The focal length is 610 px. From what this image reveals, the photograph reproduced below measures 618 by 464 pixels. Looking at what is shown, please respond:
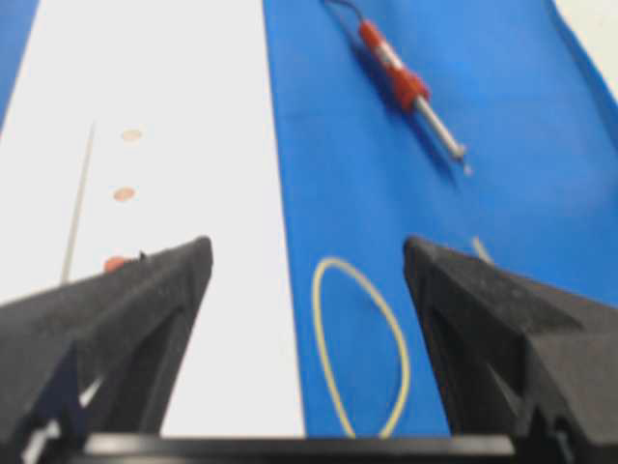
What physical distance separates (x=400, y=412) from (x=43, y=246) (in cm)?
26.1

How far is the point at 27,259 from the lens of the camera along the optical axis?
41.5 centimetres

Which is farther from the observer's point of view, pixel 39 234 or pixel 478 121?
pixel 478 121

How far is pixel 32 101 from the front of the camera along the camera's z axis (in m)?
0.52

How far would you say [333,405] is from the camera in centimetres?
35.9

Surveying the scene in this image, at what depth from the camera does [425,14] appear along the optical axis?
0.61 m

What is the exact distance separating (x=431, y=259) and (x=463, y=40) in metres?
0.51

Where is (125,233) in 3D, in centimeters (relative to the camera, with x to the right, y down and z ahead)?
(-11.5, 0.4, 41.0)

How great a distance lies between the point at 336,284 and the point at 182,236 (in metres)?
0.11

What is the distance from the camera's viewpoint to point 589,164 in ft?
1.59

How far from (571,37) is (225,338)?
1.430 feet

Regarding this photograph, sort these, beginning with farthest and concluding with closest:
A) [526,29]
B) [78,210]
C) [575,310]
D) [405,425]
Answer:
[526,29]
[78,210]
[405,425]
[575,310]

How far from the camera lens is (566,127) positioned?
512mm

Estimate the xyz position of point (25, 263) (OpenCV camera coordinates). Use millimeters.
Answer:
(-183, 24, 412)

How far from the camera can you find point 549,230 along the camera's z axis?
17.42 inches

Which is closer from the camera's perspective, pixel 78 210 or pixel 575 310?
pixel 575 310

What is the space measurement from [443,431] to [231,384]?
125mm

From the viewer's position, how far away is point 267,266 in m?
0.42

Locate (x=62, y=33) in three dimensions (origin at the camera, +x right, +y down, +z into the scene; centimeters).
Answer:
(-22.8, -18.8, 59.1)

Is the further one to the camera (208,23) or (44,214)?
(208,23)

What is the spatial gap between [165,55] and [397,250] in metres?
0.29

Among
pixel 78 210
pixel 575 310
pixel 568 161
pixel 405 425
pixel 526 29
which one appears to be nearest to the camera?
pixel 575 310

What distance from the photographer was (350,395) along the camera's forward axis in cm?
36.3
